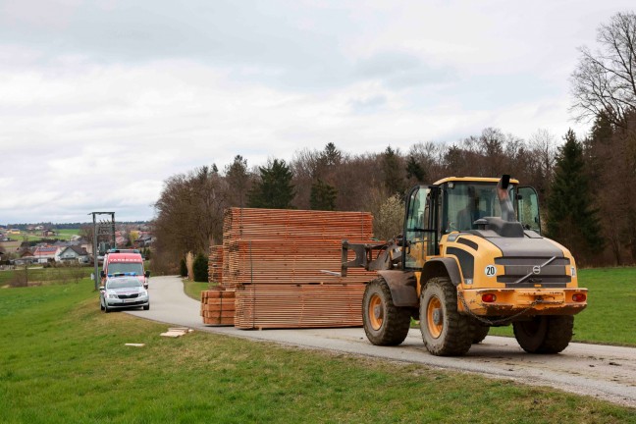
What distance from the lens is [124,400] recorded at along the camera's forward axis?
502 inches

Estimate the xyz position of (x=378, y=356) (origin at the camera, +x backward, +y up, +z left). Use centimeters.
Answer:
(-1355, -258, -108)

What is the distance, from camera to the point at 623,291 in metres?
36.2

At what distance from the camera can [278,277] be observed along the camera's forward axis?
70.5 feet

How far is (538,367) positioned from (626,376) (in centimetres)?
145

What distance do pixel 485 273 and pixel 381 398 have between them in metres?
2.88

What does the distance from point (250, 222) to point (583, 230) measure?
47.9 meters

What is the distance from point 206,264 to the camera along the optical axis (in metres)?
64.4

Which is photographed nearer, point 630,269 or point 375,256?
point 375,256

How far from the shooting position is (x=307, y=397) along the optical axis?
11555 mm

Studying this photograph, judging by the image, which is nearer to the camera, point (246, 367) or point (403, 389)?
point (403, 389)

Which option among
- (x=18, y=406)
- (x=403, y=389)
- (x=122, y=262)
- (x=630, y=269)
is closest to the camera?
(x=403, y=389)

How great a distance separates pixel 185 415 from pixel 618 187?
191ft

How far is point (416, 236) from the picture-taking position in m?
14.8

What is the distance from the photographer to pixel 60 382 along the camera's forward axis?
1543 centimetres

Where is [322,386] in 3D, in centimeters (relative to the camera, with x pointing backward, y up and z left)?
(-1207, -277, -7)

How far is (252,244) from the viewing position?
2134 cm

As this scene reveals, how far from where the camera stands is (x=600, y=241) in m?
63.6

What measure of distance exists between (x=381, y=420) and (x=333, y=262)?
487 inches

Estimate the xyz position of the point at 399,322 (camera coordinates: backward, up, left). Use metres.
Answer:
(-15.01, -2.18, -1.62)

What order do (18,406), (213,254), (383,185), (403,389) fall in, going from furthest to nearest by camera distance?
(383,185), (213,254), (18,406), (403,389)

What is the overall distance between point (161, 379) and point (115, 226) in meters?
54.3

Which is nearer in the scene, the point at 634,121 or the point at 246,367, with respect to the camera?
the point at 246,367
